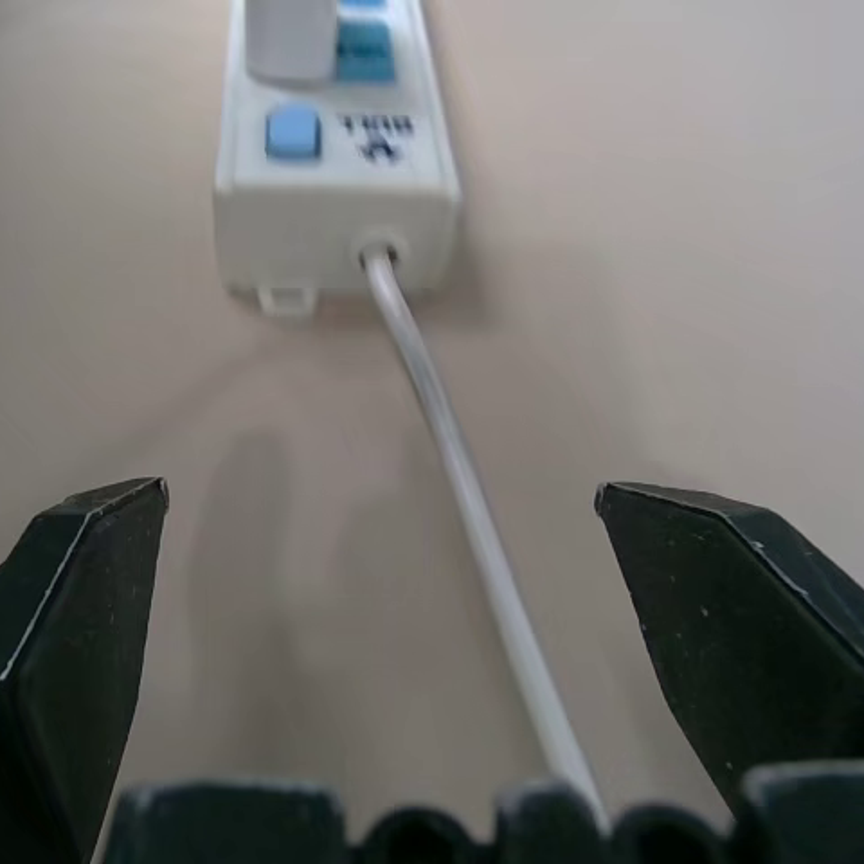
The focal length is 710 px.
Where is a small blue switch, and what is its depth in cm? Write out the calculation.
Location: (294, 125)
Edge pixels: (267, 131), (319, 131)
Size in the image = 319 − 267 = 52 px
Real size ≈ 1.2 cm
Depth = focal length × real size ÷ size in the image = 710 × 1.2 ÷ 52 = 16.4 cm
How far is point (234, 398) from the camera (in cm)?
17.4
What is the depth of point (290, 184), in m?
0.159
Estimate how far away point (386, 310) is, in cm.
17.0
